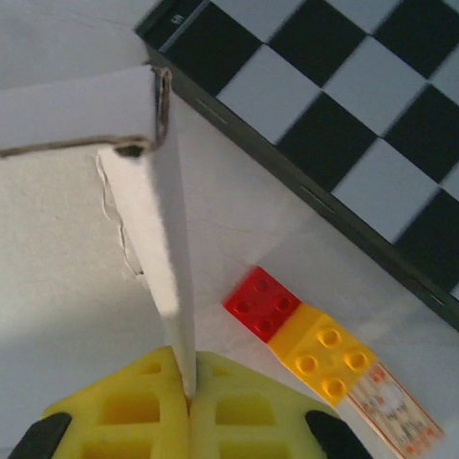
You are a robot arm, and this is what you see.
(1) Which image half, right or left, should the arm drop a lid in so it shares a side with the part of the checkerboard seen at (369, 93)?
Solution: Right
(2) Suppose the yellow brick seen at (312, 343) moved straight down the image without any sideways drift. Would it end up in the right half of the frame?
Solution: Yes
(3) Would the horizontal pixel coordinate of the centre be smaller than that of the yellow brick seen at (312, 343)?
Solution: Yes
